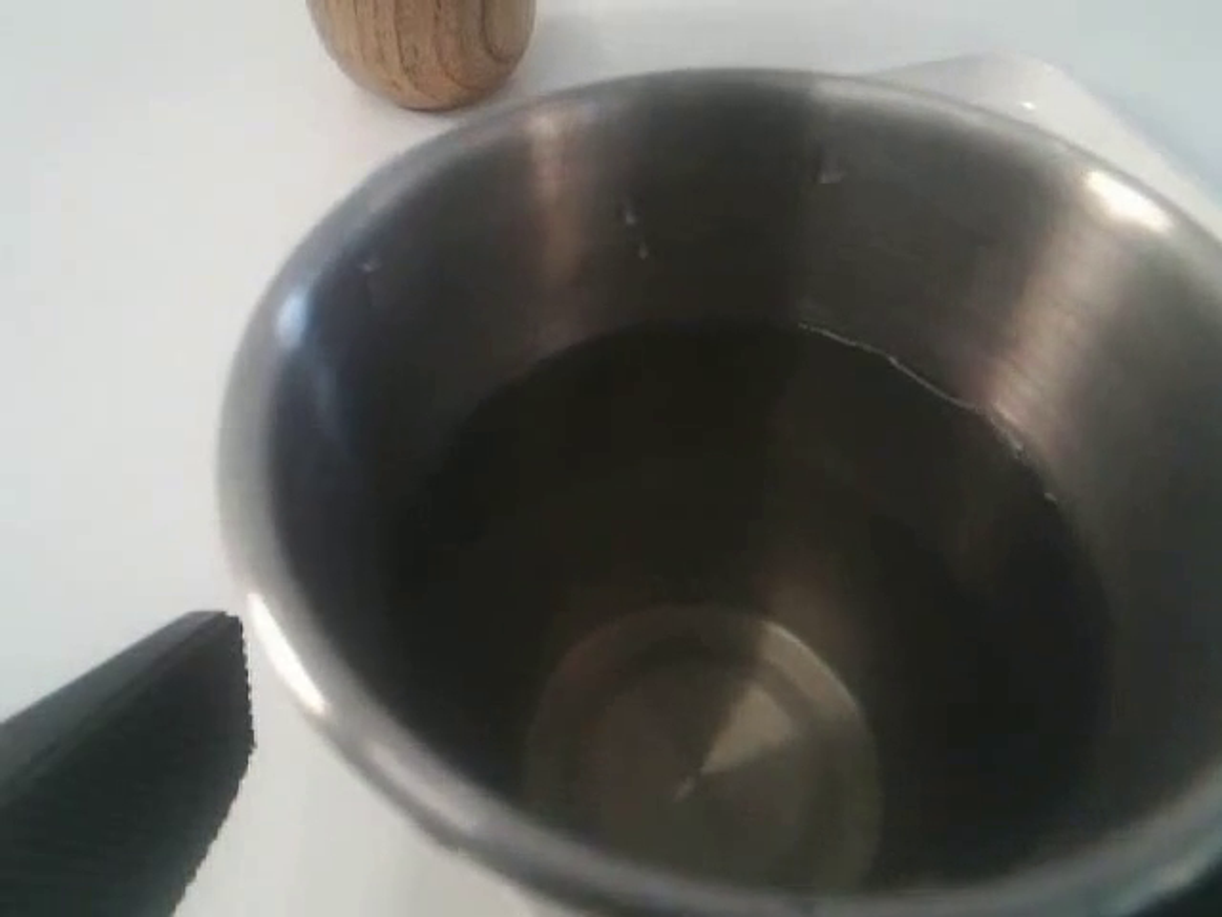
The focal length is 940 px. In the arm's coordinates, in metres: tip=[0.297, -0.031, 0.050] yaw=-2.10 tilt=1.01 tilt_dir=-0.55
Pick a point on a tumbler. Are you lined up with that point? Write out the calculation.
Tumbler: pixel (766, 247)
Spot straight below the gripper: (610, 783)
Gap right in the picture ≈ 0.017 m
Gap up in the picture ≈ 0.041 m
Picture right, in the arm's axes = (cos(yaw), sin(yaw)) = (cos(-2.10), sin(-2.10)) = (-0.505, -0.863)
Picture up, in the arm's axes = (-sin(yaw), cos(yaw)) = (0.863, -0.505)
Move = gap right × picture right + gap up × picture up = 0.017 × (-0.505, -0.863) + 0.041 × (0.863, -0.505) = (0.027, -0.035) m
Goal = tip + move = (0.297, -0.031) + (0.027, -0.035) = (0.324, -0.066) m
Distance to move = √(0.027² + (-0.035)²) = 0.044 m
Lined up (within 0.02 m)? 0.044 ≥ 0.02, so no
